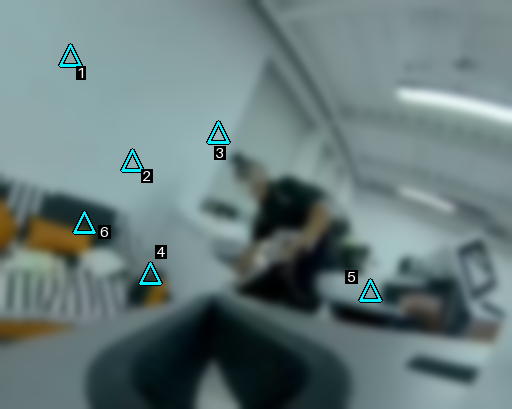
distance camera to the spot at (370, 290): 183 millimetres
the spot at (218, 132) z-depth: 1761 millimetres
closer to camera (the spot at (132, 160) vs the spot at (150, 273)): the spot at (150, 273)
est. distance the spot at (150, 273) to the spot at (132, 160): 769 millimetres
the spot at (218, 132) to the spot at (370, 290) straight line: 1767 millimetres
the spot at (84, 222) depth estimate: 1089 millimetres
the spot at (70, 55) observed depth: 786 millimetres
